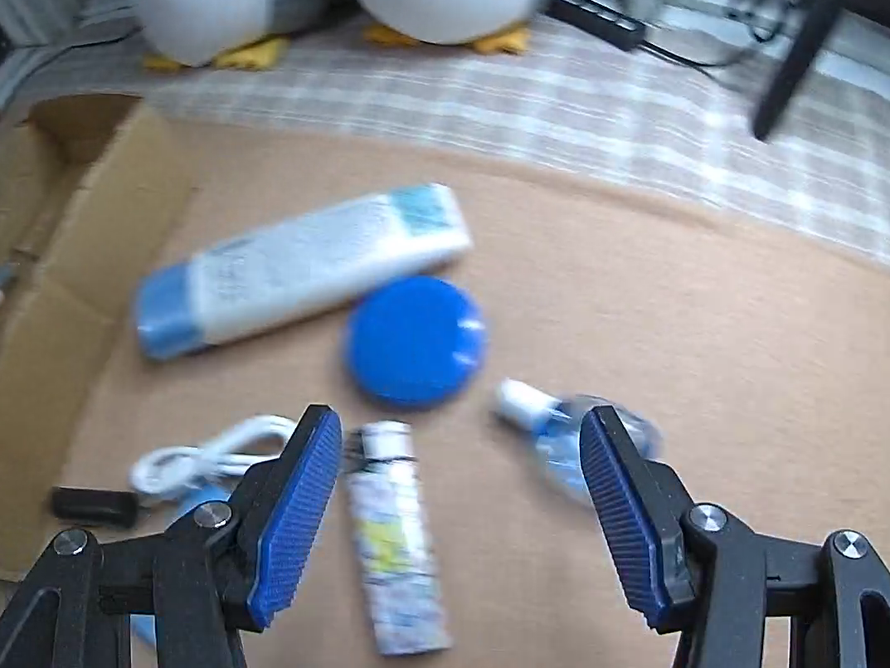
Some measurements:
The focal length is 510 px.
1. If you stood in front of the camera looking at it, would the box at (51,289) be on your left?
no
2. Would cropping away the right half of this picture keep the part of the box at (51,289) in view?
yes
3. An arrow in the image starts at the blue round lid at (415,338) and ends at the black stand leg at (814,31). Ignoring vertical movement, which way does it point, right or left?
right
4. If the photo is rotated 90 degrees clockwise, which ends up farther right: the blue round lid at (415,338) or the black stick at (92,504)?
the blue round lid
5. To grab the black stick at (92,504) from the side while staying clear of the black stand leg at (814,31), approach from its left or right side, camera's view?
left
